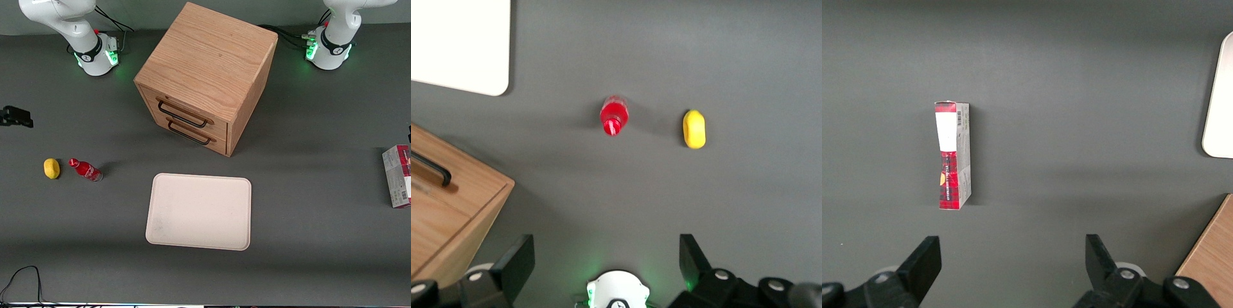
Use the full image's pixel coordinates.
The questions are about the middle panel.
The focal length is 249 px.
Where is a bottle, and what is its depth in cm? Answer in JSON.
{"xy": [613, 115], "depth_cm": 38.9}
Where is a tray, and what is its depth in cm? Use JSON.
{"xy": [459, 41], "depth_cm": 50.3}
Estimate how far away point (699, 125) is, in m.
0.510
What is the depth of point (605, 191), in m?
0.625
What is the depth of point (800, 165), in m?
0.588
